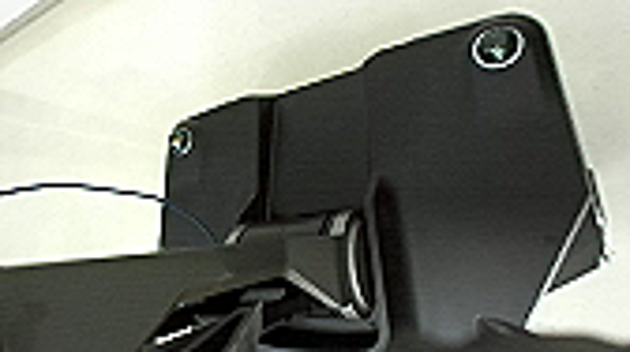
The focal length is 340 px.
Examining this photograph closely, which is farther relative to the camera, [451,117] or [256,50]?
[256,50]

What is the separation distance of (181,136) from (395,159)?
405 mm

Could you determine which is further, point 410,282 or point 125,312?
point 410,282

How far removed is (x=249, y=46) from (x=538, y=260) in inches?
32.39

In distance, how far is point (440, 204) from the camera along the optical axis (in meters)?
0.40

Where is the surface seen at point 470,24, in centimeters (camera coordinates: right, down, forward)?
(19.6, -19.0, 42.3)

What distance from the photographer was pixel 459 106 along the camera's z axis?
0.41 metres

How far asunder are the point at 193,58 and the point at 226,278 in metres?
0.93

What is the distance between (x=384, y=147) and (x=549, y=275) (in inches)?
8.81

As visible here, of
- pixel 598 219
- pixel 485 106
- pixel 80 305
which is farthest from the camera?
pixel 485 106

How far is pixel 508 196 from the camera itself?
0.38m

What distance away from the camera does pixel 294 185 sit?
54.1 centimetres

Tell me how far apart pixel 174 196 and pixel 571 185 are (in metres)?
0.60

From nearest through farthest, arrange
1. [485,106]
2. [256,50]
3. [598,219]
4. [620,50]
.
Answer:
1. [598,219]
2. [485,106]
3. [620,50]
4. [256,50]

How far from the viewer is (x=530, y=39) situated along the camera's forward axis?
392mm

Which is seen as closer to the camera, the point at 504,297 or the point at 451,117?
the point at 504,297

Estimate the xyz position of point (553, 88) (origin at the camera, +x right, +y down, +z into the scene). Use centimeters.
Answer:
(26.5, -9.8, 37.5)

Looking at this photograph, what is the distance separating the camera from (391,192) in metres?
0.42

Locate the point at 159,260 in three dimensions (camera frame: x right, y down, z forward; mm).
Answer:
(-87, 48, 191)

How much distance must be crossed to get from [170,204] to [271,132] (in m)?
0.23

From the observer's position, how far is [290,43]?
871 millimetres

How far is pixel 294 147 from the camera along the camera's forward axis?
56.6cm

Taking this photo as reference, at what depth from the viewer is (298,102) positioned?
595 mm
